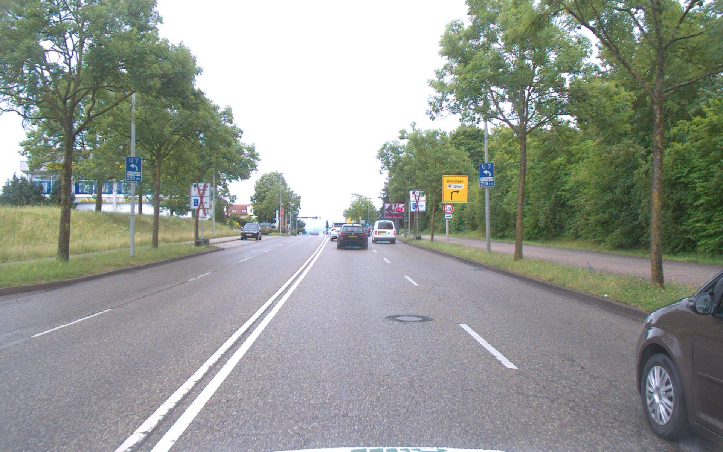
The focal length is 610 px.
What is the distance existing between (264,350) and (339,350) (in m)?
0.90

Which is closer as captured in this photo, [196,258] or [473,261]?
[473,261]

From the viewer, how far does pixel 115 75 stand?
20644mm

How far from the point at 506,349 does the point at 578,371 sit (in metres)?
1.21

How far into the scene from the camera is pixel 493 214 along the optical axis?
169ft

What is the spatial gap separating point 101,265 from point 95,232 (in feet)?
68.8

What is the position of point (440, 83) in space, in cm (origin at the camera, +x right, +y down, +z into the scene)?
(262, -473, 2176)

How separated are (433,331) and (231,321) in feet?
10.5

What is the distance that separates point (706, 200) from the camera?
22.0 meters

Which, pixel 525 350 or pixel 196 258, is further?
pixel 196 258

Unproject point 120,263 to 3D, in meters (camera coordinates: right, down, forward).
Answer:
(-9.00, 1.44, 22.15)

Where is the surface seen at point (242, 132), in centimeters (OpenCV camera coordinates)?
(-674, -463, 3276)

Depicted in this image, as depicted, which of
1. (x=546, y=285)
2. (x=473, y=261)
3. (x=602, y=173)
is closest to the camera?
(x=546, y=285)

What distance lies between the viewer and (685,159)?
23106mm

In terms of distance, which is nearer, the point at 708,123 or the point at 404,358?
the point at 404,358

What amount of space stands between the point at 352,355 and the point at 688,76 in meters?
11.6

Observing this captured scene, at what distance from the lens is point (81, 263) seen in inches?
799

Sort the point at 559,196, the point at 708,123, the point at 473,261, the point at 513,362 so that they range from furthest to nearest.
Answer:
the point at 559,196 > the point at 473,261 > the point at 708,123 > the point at 513,362

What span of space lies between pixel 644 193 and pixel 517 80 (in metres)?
9.64

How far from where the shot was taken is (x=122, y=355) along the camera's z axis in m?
7.29

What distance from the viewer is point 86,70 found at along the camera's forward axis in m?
20.0

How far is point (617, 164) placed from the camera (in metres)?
30.4

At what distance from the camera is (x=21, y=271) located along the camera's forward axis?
17.0 m
